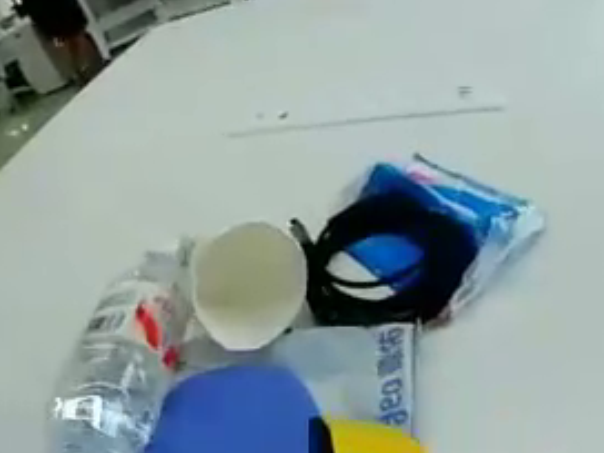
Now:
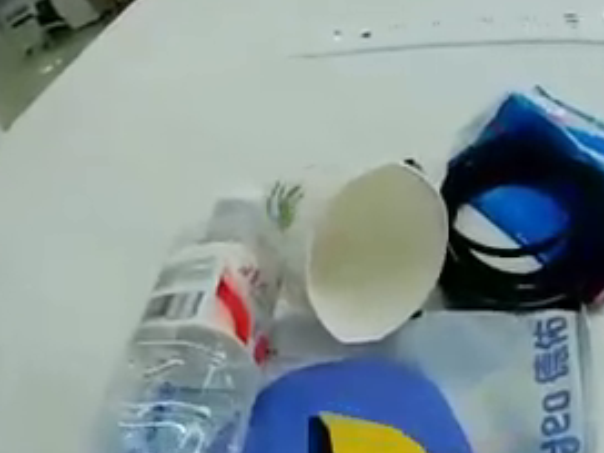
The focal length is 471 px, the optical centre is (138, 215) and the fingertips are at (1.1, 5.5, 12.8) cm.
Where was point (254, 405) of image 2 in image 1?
[165, 397]
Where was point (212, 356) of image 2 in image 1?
[131, 357]
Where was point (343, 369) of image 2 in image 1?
[234, 371]
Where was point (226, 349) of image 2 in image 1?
[143, 354]
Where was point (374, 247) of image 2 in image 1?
[244, 282]
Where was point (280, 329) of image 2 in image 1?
[190, 346]
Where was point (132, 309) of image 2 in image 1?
[75, 328]
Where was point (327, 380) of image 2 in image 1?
[223, 379]
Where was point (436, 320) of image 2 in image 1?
[305, 335]
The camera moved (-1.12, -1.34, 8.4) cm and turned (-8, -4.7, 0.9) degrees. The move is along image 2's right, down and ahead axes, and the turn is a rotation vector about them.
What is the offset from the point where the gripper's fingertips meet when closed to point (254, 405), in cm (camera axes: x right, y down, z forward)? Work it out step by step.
Match in image 1: (165, 397)
Lens distortion: significant, but it mostly cancels in the depth
Corrected for the turn = (165, 397) rotated by (8, 4.7, -0.9) degrees = (204, 325)
Disparity in y = 325 - 405 = -80 px
Pixels from centre = 325 - 215 = 110 px
Depth = (focal length * move down - pixels from centre * move ahead) / disparity = (471 * (-1.34) - 110 * 8.4) / (-80) = (-631.14 - 924) / (-80) = -1555.14 / (-80) = 19.4 cm
Right of the camera ≈ 5.2 cm
Down from the camera ≈ 8.5 cm
Offset = (right, down, depth) - fingertips = (5.2, 8.5, 19.4) - (1.1, 5.5, 12.8) = (4.1, 3.0, 6.6) cm
Between the fingers? no
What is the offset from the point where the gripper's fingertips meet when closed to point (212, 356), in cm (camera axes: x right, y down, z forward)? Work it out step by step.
Match in image 1: (131, 357)
Lens distortion: small
Corrected for the turn = (131, 357) rotated by (8, 4.7, -0.9) degrees = (171, 288)
Disparity in y = 288 - 356 = -68 px
Pixels from centre = 288 - 215 = 73 px
Depth = (focal length * move down - pixels from centre * move ahead) / disparity = (471 * (-1.34) - 73 * 8.4) / (-68) = (-631.14 - 613.2) / (-68) = -1244.34 / (-68) = 18.3 cm
Right of the camera ≈ 3.0 cm
Down from the camera ≈ 5.7 cm
Offset = (right, down, depth) - fingertips = (3.0, 5.7, 18.3) - (1.1, 5.5, 12.8) = (1.9, 0.2, 5.5) cm
Between the fingers? no
